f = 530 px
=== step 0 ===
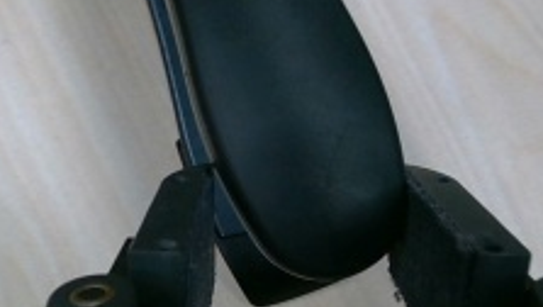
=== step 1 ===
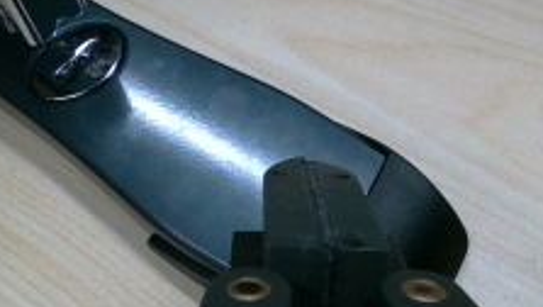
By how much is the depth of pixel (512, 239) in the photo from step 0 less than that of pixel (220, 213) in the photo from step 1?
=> 4.4 cm
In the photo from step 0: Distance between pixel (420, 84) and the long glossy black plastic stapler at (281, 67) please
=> 11.0 cm
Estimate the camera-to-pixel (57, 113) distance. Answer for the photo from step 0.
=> 18.7 cm
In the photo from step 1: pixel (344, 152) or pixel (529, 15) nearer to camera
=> Pixel (344, 152)
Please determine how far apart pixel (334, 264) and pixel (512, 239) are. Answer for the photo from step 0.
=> 3.0 cm
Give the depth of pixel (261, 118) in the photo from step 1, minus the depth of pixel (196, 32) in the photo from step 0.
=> 2.2 cm
